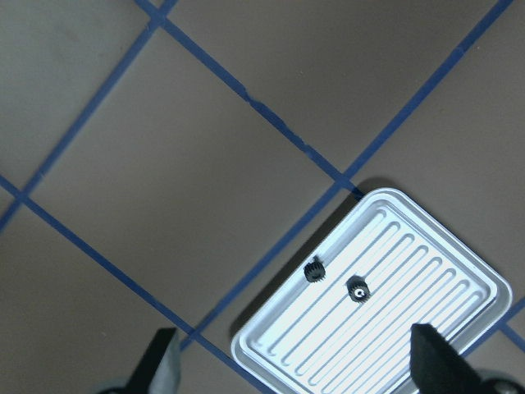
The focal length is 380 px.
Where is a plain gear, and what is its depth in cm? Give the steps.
Pixel: (313, 270)
Edge pixels: (310, 262), (318, 281)
Apparent size = √((318 - 310)² + (281 - 262)²) = 21 px
Actual size ≈ 2.2 cm
Depth = focal length × actual size / apparent size = 380 × 2.2 / 21 = 39.8 cm
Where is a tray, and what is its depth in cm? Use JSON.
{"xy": [427, 278], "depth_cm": 40.6}
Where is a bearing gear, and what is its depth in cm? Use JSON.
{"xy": [358, 289], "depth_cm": 40.6}
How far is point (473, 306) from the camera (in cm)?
41.1
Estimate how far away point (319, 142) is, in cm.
38.3
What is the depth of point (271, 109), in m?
0.378
